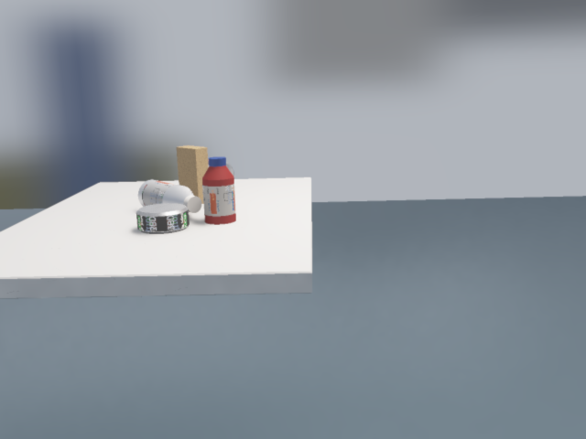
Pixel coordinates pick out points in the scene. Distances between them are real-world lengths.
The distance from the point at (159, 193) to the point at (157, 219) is 13.9 centimeters.
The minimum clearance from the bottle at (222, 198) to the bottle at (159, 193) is 1.2 centimeters.
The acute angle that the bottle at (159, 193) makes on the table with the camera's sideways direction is 48°.
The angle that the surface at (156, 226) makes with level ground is 90°.
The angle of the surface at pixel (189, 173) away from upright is 0°.
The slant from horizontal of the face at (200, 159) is 90°.
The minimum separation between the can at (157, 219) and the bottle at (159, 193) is 1.2 centimeters.
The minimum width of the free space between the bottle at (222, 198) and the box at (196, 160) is 13.4 centimeters.
